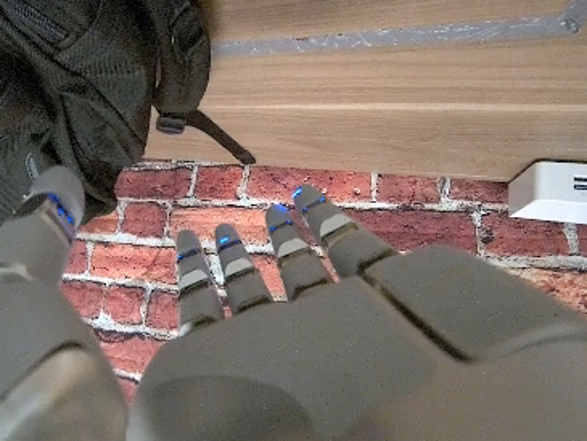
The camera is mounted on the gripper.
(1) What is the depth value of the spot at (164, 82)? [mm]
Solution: Around 303 mm.
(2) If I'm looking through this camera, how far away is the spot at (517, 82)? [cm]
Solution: It's about 37.5 cm away.
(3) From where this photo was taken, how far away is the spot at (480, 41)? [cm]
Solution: Depth: 32.8 cm.
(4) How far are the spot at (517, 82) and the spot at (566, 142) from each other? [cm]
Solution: Somewhere around 13.1 cm.
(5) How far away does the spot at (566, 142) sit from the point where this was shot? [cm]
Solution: Approximately 46.3 cm.
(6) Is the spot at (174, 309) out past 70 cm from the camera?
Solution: no
